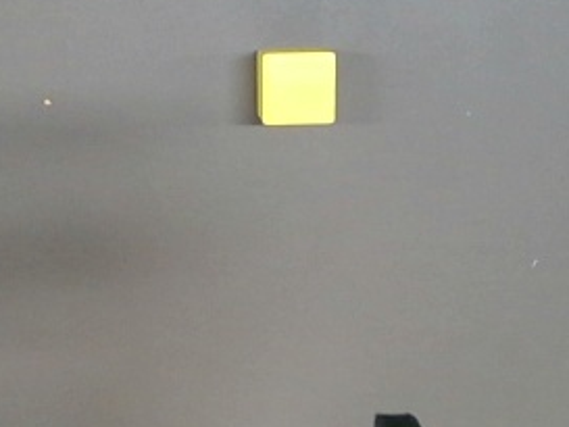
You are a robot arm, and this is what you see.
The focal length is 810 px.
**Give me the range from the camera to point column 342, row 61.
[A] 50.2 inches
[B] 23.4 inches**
B

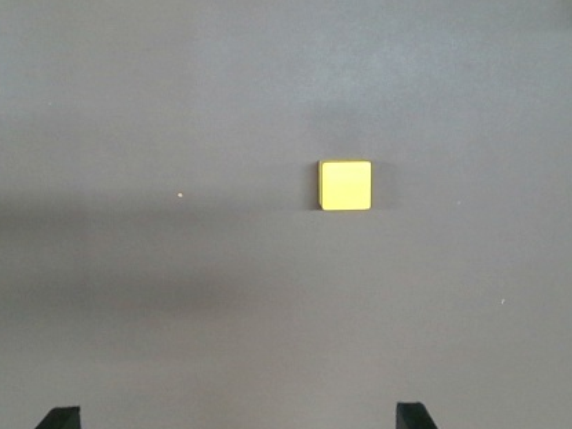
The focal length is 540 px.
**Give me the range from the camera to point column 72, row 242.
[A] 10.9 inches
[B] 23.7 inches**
B

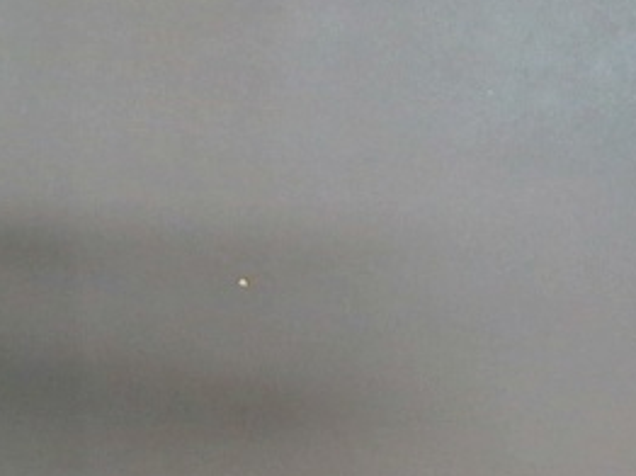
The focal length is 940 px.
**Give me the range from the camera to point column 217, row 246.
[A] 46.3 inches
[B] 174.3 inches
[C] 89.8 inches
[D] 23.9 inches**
D

